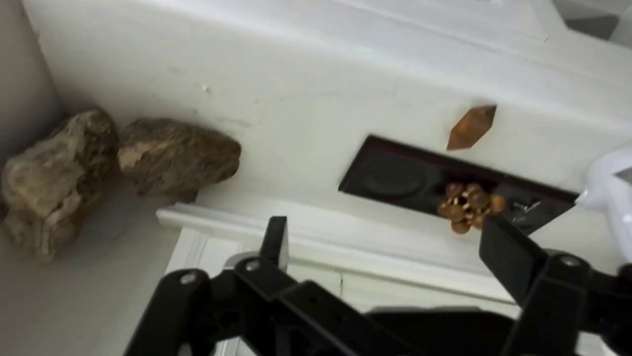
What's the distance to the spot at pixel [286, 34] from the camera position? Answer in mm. 326mm.
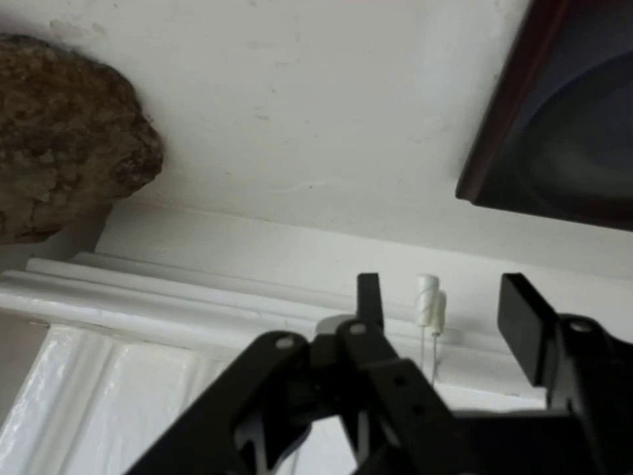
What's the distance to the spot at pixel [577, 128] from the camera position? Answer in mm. 152mm.
